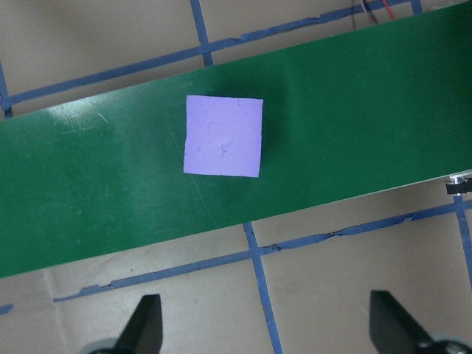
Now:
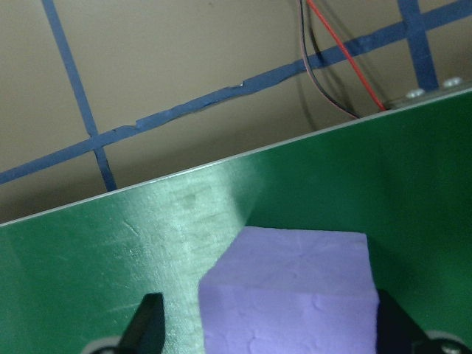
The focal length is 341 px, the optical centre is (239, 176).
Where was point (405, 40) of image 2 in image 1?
[410, 1]
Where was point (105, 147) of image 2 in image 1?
[212, 52]
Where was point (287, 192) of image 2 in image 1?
[376, 49]
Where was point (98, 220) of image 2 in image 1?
[254, 69]
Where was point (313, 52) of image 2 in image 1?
[362, 2]
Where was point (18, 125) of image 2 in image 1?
[136, 32]
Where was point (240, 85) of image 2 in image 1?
[318, 17]
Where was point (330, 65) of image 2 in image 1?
[371, 10]
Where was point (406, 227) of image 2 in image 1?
[433, 67]
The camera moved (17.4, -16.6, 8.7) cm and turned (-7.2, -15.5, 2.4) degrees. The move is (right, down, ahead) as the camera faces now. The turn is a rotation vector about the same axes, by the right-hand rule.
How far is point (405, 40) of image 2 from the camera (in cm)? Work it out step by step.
Match in image 1: (410, 1)
Lens distortion: small
With the camera's turn undone = (410, 1) rotated by (7.2, 15.5, -2.4) degrees = (561, -116)
Shift in x = 561 - 405 = 156 px
Pixels from centre = 561 - 239 = 322 px
Depth = (focal length * move right - pixels from centre * move ahead) / shift = (341 * 17.4 - 322 * 8.7) / 156 = (5933.4 - 2801.4) / 156 = 3132 / 156 = 20.1 cm
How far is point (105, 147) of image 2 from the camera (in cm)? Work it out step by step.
Match in image 1: (212, 52)
Lens distortion: small
With the camera's turn undone = (212, 52) rotated by (7.2, 15.5, -2.4) degrees = (300, -2)
Shift in x = 300 - 105 = 195 px
Pixels from centre = 300 - 239 = 61 px
Depth = (focal length * move right - pixels from centre * move ahead) / shift = (341 * 17.4 - 61 * 8.7) / 195 = (5933.4 - 530.7) / 195 = 5402.7 / 195 = 27.7 cm
